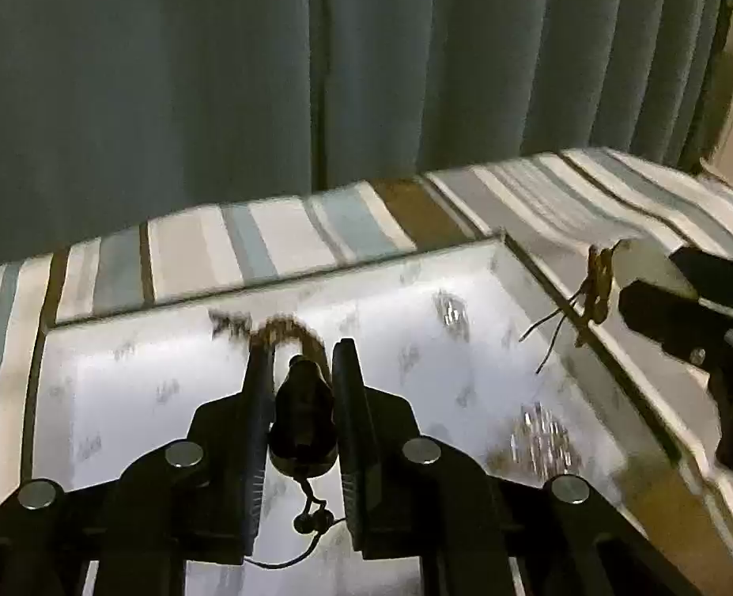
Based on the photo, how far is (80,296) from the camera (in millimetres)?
331

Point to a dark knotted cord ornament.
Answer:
(297,407)

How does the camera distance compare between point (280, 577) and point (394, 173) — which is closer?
point (280, 577)

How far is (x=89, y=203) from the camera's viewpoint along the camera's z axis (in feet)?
1.852

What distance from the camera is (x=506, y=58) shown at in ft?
2.396

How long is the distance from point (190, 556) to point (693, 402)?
339 mm

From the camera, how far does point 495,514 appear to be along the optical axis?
0.228ft

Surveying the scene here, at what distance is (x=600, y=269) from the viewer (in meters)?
0.162

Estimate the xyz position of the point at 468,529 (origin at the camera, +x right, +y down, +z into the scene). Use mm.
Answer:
(16, 35, 66)

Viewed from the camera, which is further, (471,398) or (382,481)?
(471,398)

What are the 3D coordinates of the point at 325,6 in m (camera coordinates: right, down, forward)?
(-0.043, -0.361, 0.524)

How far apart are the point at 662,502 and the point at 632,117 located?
1.061 m

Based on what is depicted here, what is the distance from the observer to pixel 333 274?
0.317 m

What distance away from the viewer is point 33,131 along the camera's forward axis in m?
0.462

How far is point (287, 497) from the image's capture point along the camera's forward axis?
23.4 centimetres

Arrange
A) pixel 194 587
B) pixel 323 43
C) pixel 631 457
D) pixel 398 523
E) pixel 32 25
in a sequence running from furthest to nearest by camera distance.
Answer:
pixel 323 43
pixel 32 25
pixel 631 457
pixel 194 587
pixel 398 523

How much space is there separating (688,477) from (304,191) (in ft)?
2.016

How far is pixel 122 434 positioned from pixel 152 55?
1.446ft
